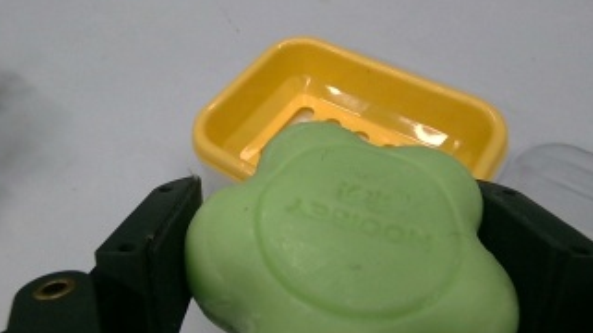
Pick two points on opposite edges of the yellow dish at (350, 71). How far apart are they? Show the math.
True size ≈ 13.4 cm
Edges: (204, 108), (494, 108)
Size in pixels = 494 − 204 = 290 px
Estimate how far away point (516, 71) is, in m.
0.238
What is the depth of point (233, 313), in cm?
6.5
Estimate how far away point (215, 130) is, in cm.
19.8
